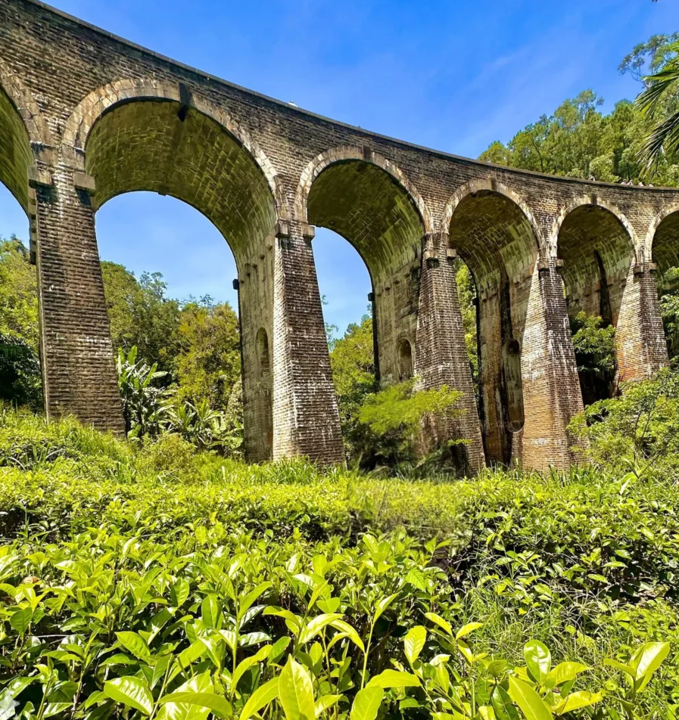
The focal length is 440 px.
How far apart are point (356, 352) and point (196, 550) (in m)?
24.2

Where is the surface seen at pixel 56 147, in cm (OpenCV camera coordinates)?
(-480, -360, 734)

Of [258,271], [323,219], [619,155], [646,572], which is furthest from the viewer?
[619,155]

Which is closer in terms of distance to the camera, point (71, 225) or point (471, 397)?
point (71, 225)

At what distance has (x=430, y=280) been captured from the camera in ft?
37.7

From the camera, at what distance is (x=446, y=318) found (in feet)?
37.6

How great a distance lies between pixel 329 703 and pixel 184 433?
15714mm

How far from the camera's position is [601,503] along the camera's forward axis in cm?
400

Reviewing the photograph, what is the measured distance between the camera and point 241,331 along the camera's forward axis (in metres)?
12.2

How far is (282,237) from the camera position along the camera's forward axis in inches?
378

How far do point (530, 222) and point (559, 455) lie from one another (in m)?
6.91

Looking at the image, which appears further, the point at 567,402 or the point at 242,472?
the point at 567,402

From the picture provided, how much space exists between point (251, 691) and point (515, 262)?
14.8m

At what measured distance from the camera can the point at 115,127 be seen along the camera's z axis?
8.74 metres

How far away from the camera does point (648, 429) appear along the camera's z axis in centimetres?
813

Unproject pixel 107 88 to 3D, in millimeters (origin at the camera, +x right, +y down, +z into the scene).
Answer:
(-4307, -5046, 8043)

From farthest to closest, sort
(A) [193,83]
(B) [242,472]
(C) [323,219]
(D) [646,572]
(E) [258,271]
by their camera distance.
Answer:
(C) [323,219] > (E) [258,271] > (A) [193,83] > (B) [242,472] > (D) [646,572]

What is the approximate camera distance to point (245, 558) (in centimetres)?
193

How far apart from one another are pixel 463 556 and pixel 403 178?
10.0 metres

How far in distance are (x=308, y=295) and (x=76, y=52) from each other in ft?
20.1

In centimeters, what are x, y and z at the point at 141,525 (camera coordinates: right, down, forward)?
(-141, 117, 314)

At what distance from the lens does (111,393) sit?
7390 millimetres

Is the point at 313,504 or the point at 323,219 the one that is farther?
the point at 323,219
